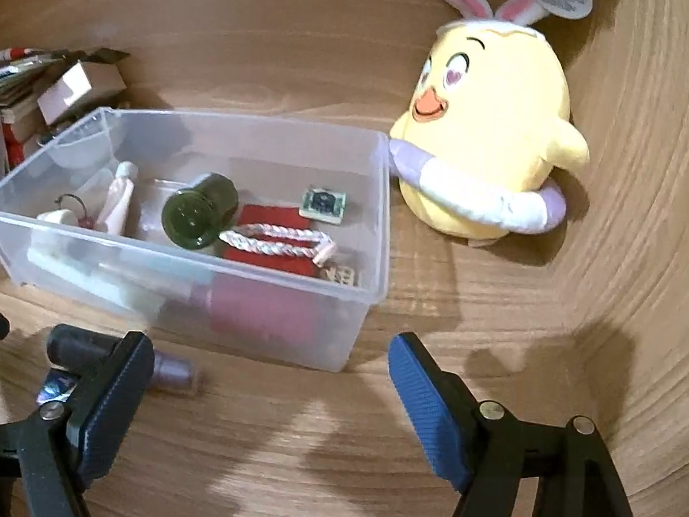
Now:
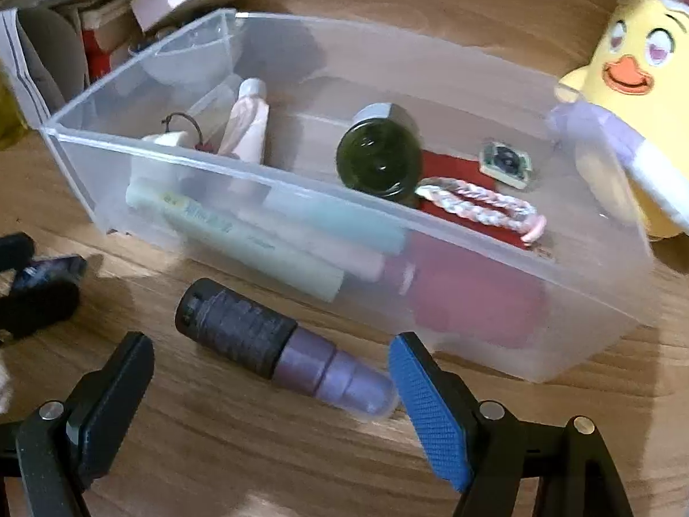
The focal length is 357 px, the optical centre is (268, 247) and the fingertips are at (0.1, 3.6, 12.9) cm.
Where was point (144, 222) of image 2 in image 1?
[43, 276]
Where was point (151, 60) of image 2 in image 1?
[53, 150]
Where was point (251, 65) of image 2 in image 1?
[127, 150]
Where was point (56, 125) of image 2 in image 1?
out of view
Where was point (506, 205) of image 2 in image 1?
[307, 238]
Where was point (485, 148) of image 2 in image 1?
[305, 196]
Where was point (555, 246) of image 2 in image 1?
[357, 263]
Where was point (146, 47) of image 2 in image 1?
[49, 140]
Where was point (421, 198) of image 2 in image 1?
[223, 242]
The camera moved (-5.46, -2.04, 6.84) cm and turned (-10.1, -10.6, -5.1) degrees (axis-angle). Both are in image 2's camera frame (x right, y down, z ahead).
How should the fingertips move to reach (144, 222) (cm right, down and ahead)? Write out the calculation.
In image 1: (43, 276)
Lens distortion: too large to triangulate
Depth by eye ≈ 16.9 cm
Right of the camera ≈ -6.1 cm
Down from the camera ≈ -1.2 cm
Offset = (right, down, depth) - fingertips = (-6.1, -1.2, 16.9) - (0.1, 3.6, 12.9) = (-6.2, -4.8, 4.0) cm
Between the fingers? no
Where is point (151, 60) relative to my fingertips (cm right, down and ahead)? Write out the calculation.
In image 1: (53, 150)
Lens distortion: too large to triangulate
Depth by eye ≈ 17.7 cm
Right of the camera ≈ -6.7 cm
Down from the camera ≈ -10.8 cm
Offset = (right, down, depth) - fingertips = (-6.7, -10.8, 17.7) - (0.1, 3.6, 12.9) = (-6.8, -14.4, 4.8) cm
Between the fingers? no
